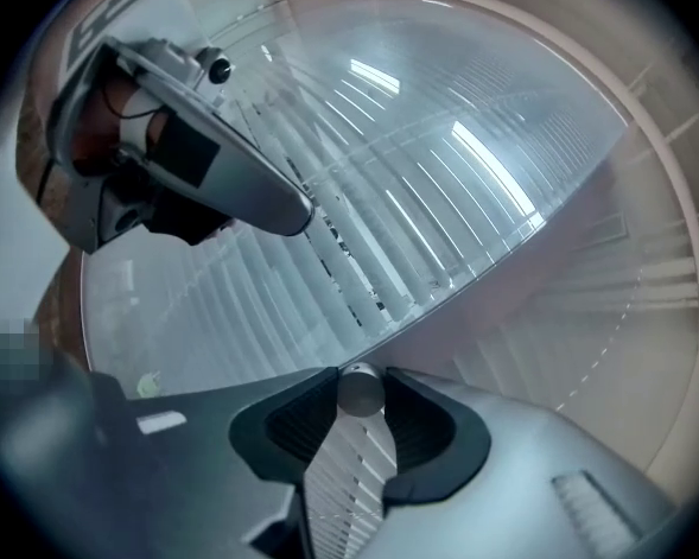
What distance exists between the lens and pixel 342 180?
0.162 meters

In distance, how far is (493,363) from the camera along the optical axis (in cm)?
13.0

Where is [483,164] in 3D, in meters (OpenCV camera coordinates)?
(0.131, -0.115, 0.132)

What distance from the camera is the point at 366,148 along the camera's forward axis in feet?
0.527

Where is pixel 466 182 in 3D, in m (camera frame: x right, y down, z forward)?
(0.109, -0.092, 0.136)

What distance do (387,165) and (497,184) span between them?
11.0 centimetres

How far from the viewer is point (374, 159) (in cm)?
15.7

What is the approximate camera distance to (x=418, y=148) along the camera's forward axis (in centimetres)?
14.9

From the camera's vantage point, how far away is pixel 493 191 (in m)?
0.130

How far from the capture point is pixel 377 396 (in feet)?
0.383

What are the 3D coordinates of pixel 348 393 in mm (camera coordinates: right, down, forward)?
(-2, 83, 117)

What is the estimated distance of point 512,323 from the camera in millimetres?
128

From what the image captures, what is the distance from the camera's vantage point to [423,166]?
146 millimetres
